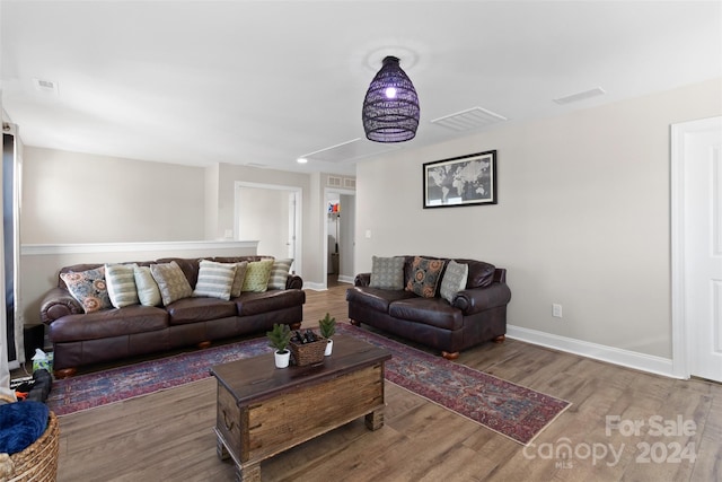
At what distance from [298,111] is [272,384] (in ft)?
8.45

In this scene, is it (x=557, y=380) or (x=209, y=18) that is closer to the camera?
(x=209, y=18)

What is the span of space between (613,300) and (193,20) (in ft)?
12.6

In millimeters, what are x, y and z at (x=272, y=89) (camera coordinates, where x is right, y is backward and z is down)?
(-727, -2832, -1240)

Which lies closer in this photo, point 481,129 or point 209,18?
point 209,18

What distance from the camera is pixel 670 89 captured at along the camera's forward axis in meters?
2.78

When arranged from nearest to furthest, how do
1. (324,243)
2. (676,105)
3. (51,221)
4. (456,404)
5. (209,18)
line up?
1. (209,18)
2. (456,404)
3. (676,105)
4. (51,221)
5. (324,243)

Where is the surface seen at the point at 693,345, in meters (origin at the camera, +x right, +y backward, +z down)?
(2.64, -2.74, 0.83)

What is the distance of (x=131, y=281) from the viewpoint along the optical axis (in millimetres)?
3326

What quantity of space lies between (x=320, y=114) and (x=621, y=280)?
3172mm

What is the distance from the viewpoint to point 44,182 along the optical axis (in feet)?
15.7

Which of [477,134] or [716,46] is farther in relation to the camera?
[477,134]

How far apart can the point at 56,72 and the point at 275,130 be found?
1.91 m

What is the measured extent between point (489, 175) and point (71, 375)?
14.4 ft

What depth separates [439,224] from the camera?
4.53 metres

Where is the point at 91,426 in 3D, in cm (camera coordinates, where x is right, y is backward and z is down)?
(-162, -208, 111)

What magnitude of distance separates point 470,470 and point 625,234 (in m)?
2.52

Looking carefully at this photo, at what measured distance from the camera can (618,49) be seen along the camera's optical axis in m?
2.18

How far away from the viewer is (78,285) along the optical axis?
3.12 metres

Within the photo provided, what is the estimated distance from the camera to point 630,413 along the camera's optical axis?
87.3 inches

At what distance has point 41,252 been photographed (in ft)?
11.5

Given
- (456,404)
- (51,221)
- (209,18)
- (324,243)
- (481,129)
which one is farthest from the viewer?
(324,243)

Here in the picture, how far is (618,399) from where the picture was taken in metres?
2.41
